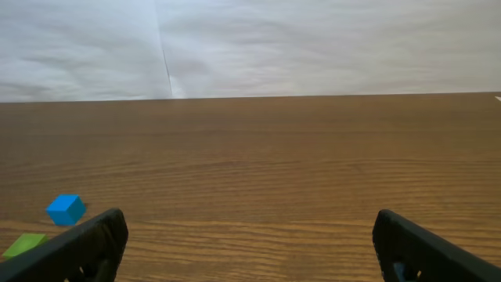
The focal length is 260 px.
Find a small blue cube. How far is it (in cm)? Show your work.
Pixel: (65, 210)
Endpoints: (56, 199), (77, 220)
Size in pixels = sqrt((77 - 56)^2 + (220 - 199)^2) = 30 px
Physical size ≈ 3.8 cm
Distance from the camera = focal length * physical size / size in pixels = 260 * 3.8 / 30 = 32.9 cm
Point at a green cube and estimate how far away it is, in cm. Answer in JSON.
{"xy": [28, 241], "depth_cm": 26.3}
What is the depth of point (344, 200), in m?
0.335
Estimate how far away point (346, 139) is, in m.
0.459
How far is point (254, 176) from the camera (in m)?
0.384
